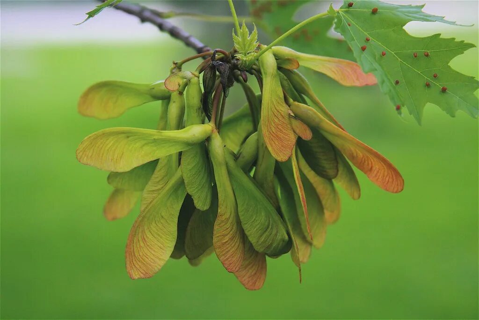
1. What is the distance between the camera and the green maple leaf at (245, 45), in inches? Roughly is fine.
~10 in.
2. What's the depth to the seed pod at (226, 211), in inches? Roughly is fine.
~9 in.
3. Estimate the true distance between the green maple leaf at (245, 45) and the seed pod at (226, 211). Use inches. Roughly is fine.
~2 in.
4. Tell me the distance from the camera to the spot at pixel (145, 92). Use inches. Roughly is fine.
~10 in.
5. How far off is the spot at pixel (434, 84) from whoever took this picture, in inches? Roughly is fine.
~9 in.
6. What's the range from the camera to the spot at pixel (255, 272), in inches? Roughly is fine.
~9 in.
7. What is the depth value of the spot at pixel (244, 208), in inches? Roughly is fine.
~9 in.
